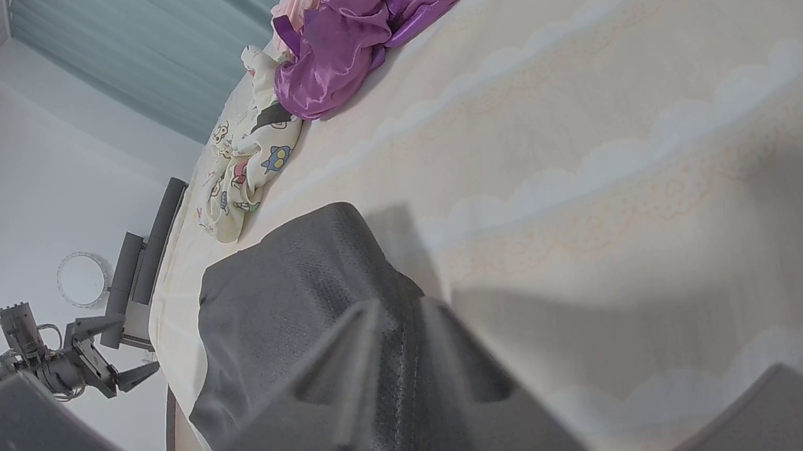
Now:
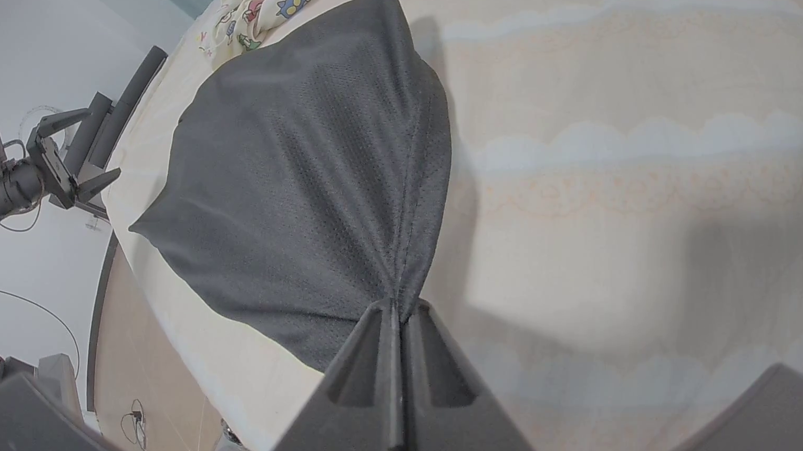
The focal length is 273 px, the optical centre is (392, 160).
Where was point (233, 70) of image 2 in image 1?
[234, 272]
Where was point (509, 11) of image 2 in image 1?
[530, 172]
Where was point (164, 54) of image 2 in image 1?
[182, 186]
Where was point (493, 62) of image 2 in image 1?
[531, 275]
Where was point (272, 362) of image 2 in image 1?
out of view
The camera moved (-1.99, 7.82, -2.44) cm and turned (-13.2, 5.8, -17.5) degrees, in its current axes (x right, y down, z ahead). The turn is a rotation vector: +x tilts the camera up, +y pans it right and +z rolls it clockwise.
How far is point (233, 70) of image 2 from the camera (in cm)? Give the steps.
In image 1: (234, 272)
Lens distortion: too large to triangulate
Depth by eye ≈ 20.5 cm
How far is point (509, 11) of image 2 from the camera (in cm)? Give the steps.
In image 1: (530, 172)
Lens distortion: too large to triangulate
Depth by eye ≈ 13.2 cm
